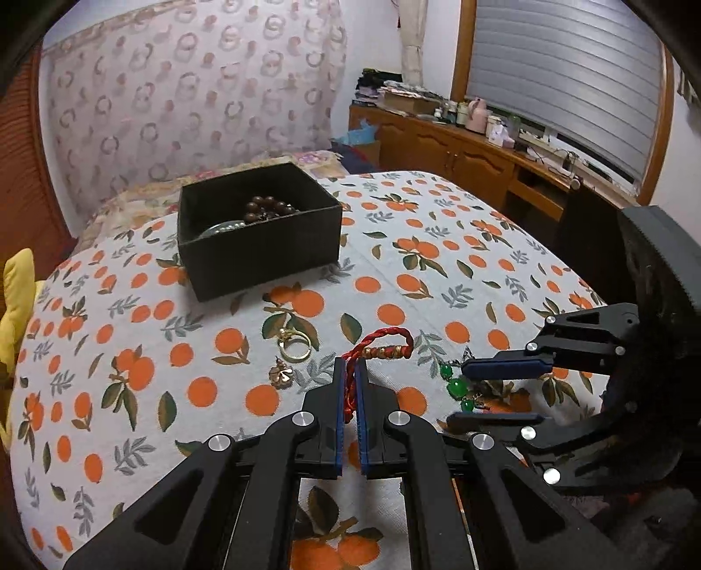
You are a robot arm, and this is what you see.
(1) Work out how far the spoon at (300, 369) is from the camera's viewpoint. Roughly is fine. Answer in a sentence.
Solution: I can't see the spoon here.
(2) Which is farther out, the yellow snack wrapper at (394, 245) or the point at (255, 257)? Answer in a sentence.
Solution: I can't find the yellow snack wrapper in this picture.
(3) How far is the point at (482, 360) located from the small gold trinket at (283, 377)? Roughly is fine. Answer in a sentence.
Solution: Taking depth into account, the point at (482, 360) and the small gold trinket at (283, 377) are 13 centimetres apart.
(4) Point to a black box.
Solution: (259, 259)
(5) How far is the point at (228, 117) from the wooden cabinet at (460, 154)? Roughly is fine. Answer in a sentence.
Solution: A straight line from the point at (228, 117) to the wooden cabinet at (460, 154) would be 160 centimetres long.
